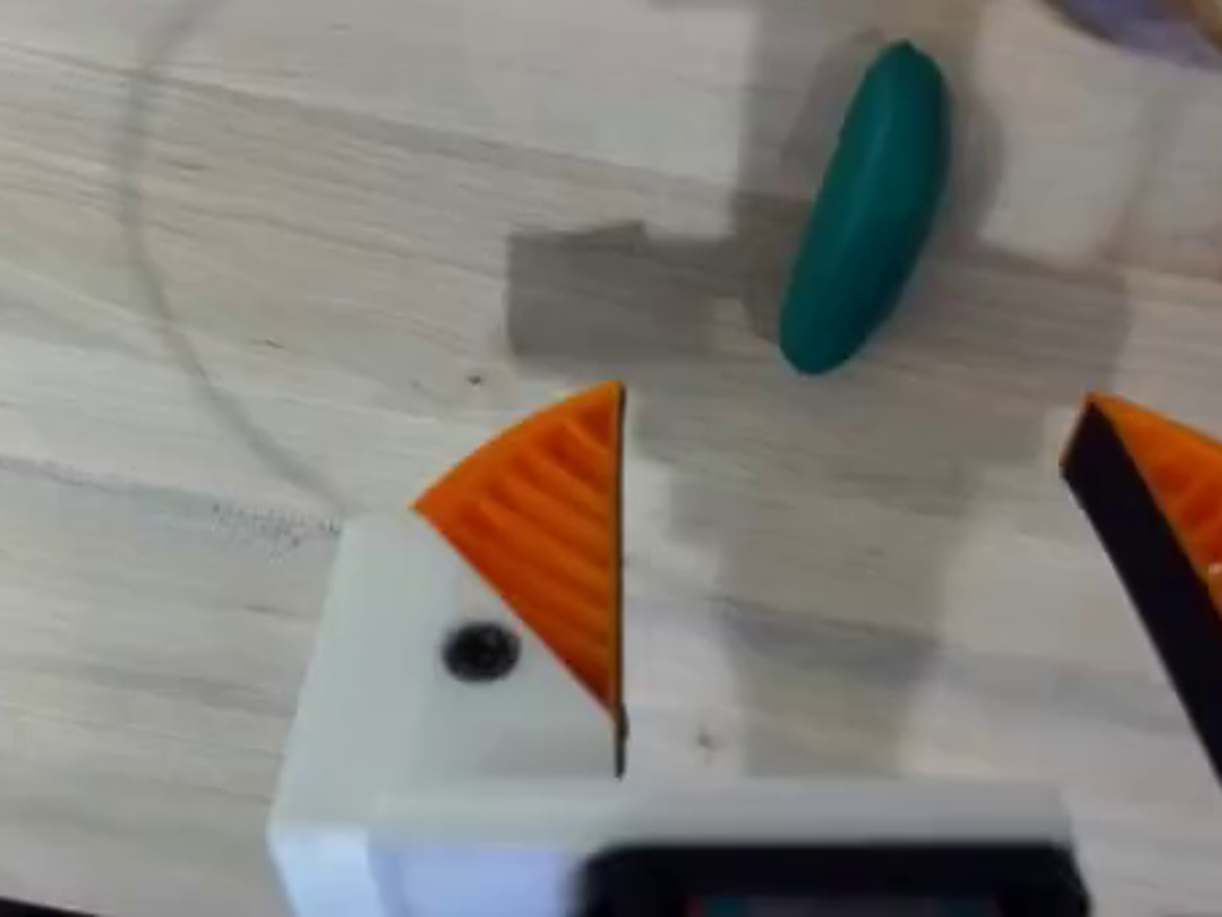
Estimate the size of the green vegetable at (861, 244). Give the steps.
Actual size ≈ 9.1 cm
Endpoints: (812, 373), (932, 60)
Apparent size = sqrt((932 - 812)^2 + (373 - 60)^2) = 335 px
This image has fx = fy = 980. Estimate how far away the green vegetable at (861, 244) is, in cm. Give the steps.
Distance from the camera = focal length * actual size / apparent size = 980 * 9.1 / 335 = 26.6 cm
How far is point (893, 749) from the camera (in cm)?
34.2
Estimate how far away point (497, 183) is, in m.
0.302
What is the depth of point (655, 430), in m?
0.318
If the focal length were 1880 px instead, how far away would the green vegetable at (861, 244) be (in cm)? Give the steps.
Distance from the camera = focal length * actual size / apparent size = 1880 * 9.1 / 335 = 51.1 cm
